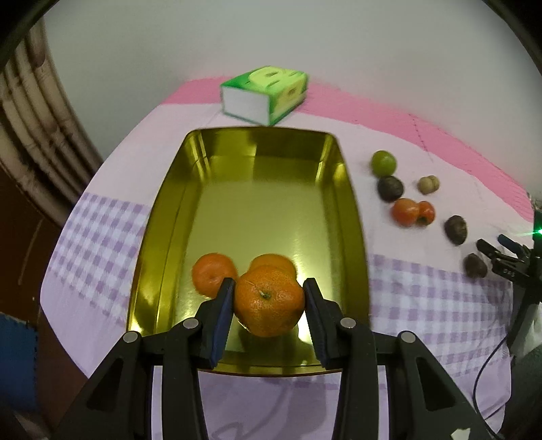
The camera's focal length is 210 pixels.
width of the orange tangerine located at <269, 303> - 3.6 cm
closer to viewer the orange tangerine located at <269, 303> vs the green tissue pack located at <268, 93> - the orange tangerine
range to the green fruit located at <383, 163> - 23.1 cm
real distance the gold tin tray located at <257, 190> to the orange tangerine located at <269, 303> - 15.8 cm
